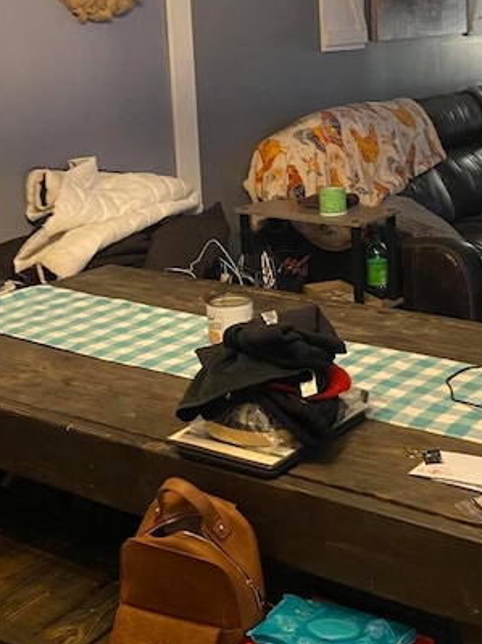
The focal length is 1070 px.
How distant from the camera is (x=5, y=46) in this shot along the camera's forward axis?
341 cm

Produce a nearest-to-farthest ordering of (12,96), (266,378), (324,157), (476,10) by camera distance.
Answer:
(266,378)
(12,96)
(324,157)
(476,10)

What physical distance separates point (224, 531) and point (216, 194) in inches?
112

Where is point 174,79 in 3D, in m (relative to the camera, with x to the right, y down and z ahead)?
(-0.25, -0.92, 4.04)

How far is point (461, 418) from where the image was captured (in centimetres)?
175

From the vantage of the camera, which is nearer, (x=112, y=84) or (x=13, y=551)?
(x=13, y=551)

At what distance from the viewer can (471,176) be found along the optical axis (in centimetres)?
514

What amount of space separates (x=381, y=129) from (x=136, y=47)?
127 centimetres

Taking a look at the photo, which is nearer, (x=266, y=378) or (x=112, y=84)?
(x=266, y=378)

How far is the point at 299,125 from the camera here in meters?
4.44

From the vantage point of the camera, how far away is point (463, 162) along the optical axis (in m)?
5.16

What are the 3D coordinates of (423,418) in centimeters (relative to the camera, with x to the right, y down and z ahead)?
(30, 16, 177)

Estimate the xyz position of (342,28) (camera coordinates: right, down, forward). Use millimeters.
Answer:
(472, -1372, 4900)

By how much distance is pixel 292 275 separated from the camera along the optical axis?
4024 mm

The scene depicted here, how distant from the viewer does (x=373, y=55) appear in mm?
5218

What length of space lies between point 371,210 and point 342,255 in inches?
10.8

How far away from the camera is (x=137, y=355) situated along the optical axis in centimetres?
214

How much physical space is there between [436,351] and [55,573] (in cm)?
81

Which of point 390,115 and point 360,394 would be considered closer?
point 360,394

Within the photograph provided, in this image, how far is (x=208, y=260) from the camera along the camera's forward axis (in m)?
3.64

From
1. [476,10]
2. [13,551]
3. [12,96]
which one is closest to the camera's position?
[13,551]

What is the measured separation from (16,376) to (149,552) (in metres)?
0.60

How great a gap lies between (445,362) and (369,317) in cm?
31
